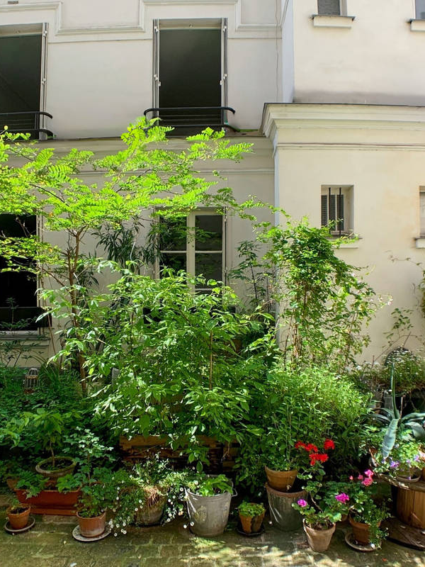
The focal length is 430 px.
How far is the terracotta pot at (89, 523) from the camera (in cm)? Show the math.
Edge pixels: (78, 525), (106, 525)
Real span ≈ 22.4 cm
Span in the image = 106 - 78 = 28 px
Depth = focal length × real span / span in the image = 430 × 22.4 / 28 = 344.0 cm
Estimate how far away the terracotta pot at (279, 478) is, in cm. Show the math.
Edge pixels: (264, 473), (297, 473)
Real span ≈ 27.0 cm
Span in the image = 297 - 264 = 33 px
Depth = focal length × real span / span in the image = 430 × 27.0 / 33 = 351.8 cm
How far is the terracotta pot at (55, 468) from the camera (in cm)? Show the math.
Edge pixels: (37, 472), (74, 461)
Real span ≈ 33.5 cm
Span in the image = √((74 - 37)² + (472 - 461)²) = 39 px
Depth = focal length × real span / span in the image = 430 × 33.5 / 39 = 369.4 cm
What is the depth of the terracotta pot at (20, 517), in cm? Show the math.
Edge pixels: (19, 505), (19, 529)
Real span ≈ 19.6 cm
Span in the image = 529 - 505 = 24 px
Depth = focal length × real span / span in the image = 430 × 19.6 / 24 = 351.2 cm
